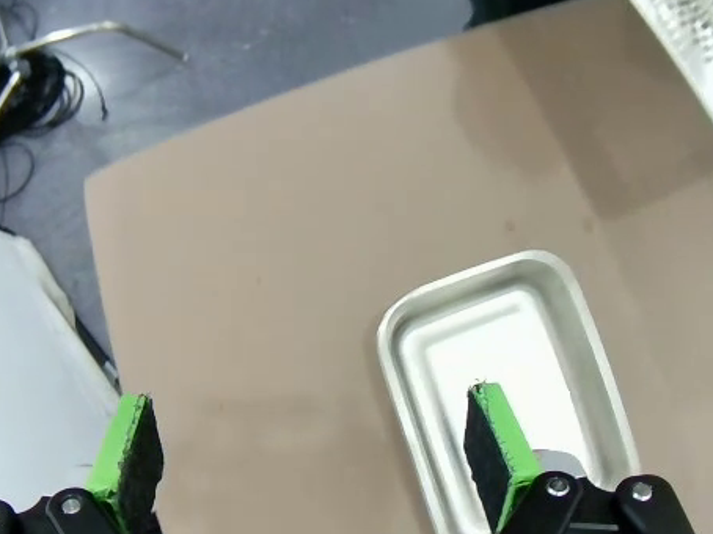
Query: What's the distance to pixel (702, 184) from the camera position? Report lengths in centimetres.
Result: 39.4cm.
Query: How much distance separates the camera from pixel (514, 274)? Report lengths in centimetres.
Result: That's 38.6cm.
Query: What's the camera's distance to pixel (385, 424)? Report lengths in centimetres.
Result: That's 38.4cm.
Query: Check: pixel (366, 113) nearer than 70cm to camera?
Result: Yes.
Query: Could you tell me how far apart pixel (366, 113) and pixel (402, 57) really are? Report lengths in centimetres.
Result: The distance is about 6.0cm.
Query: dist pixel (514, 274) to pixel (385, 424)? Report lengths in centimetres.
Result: Roughly 13.7cm in a straight line.
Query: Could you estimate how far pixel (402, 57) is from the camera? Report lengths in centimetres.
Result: 44.5cm.
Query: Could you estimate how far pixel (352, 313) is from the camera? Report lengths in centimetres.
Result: 40.5cm.
